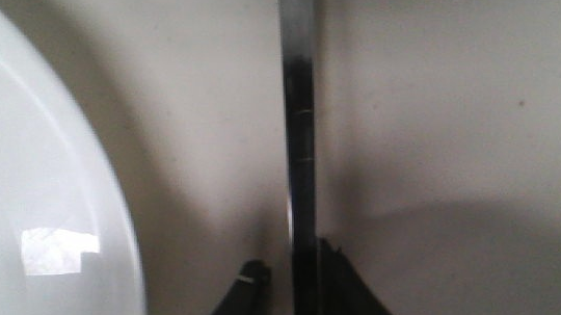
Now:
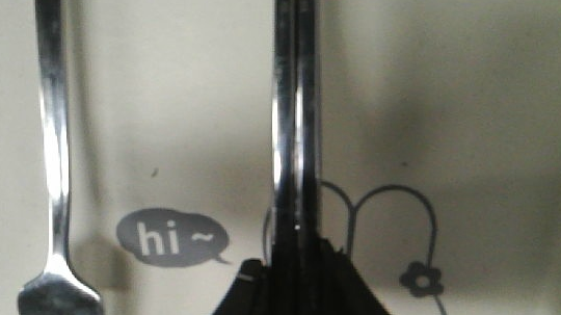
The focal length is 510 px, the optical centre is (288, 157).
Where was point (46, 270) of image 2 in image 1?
out of view
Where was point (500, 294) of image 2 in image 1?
out of view
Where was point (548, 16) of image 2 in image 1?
out of view
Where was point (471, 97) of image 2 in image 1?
out of view
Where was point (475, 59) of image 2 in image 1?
out of view
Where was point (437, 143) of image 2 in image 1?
out of view
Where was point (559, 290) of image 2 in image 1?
out of view
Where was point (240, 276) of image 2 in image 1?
on the gripper
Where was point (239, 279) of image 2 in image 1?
on the gripper
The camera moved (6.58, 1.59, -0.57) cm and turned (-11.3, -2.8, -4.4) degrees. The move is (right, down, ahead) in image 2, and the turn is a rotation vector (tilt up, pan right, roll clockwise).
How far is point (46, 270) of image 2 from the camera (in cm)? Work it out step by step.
Same point in image 1: out of view, so can't triangulate
Estimated depth ~ 13.6 cm
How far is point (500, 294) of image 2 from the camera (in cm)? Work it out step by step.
Same point in image 1: out of view, so can't triangulate
Estimated depth ~ 14.4 cm
